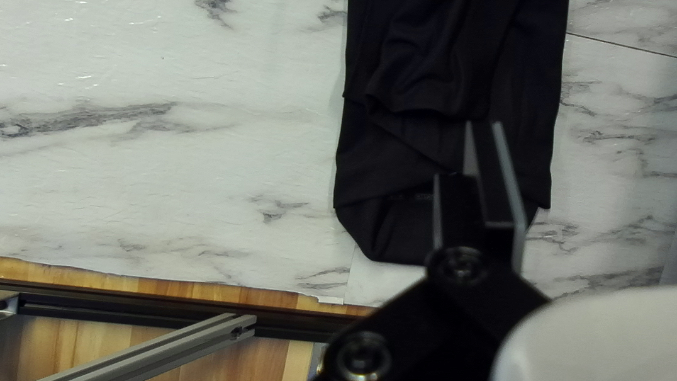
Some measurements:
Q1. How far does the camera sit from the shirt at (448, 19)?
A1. 49.1 cm

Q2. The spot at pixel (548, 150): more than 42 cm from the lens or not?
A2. yes

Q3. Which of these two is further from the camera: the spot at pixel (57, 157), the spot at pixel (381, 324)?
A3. the spot at pixel (57, 157)

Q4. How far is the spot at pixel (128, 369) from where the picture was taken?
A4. 50.1 cm

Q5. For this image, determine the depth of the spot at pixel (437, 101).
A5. 52.4 cm

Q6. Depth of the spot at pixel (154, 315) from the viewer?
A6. 58.7 cm

